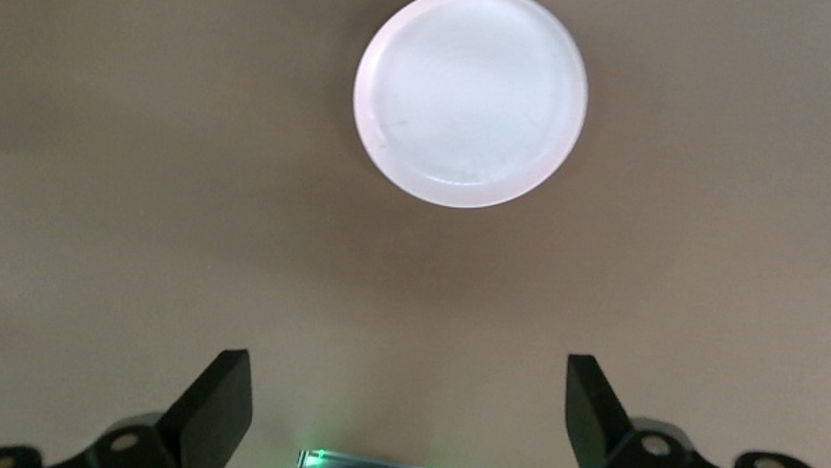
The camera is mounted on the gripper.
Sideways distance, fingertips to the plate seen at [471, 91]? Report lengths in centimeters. right by 3.2 centimeters
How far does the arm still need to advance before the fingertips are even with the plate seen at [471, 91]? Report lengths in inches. approx. 11.5 inches
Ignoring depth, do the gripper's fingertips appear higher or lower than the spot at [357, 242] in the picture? lower
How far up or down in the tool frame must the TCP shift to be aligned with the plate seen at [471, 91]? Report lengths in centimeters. up by 9.2 centimeters
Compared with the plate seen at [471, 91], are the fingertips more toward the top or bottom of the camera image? bottom
